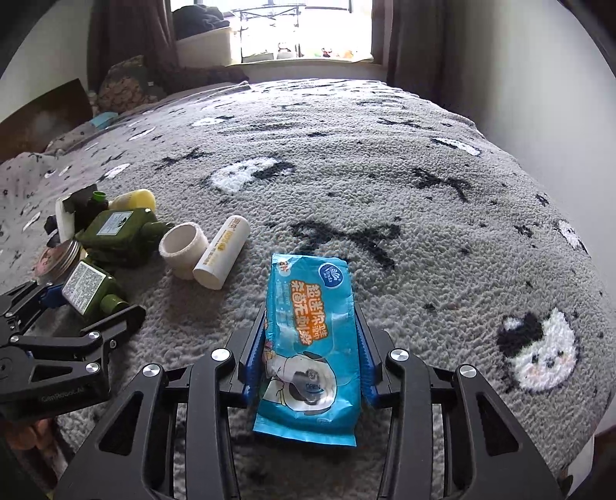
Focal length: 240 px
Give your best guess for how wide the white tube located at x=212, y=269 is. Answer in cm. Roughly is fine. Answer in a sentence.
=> For the white tube located at x=212, y=269, the width is 2 centimetres.
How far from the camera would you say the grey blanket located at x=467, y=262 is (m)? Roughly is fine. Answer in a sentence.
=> Seen from the camera, the grey blanket located at x=467, y=262 lies at a depth of 0.15 metres.
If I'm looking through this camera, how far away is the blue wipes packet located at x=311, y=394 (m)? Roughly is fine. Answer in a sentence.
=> Looking through the camera, the blue wipes packet located at x=311, y=394 is about 0.08 metres away.
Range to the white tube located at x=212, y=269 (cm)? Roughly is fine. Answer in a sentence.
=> Seen from the camera, the white tube located at x=212, y=269 lies at a depth of 13 centimetres.
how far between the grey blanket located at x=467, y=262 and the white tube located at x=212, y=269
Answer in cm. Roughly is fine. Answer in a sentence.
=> The real-world distance between the grey blanket located at x=467, y=262 and the white tube located at x=212, y=269 is approximately 18 centimetres.
